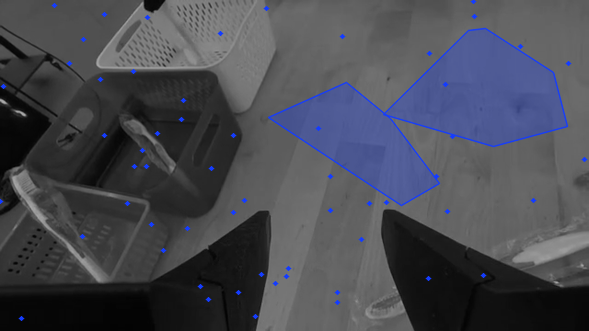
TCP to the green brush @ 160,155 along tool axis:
0.242 meters
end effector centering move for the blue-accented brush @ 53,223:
0.257 meters to the left and 0.099 meters down
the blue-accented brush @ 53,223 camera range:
0.298 meters
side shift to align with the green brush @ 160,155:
0.174 meters to the left
